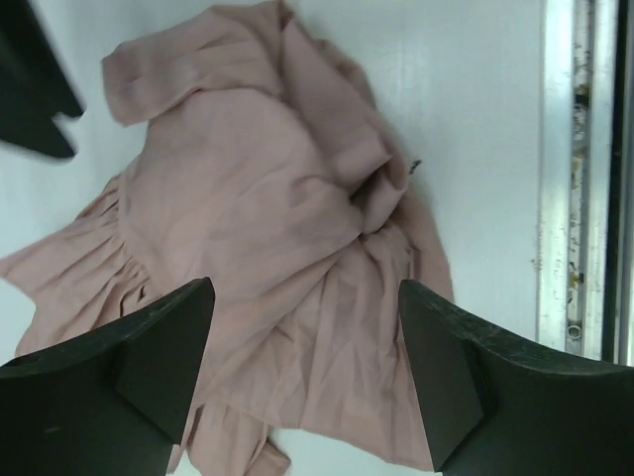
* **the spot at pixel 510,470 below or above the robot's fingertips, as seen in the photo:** below
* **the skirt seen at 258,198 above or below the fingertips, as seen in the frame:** above
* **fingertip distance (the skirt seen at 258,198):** 9.6 cm
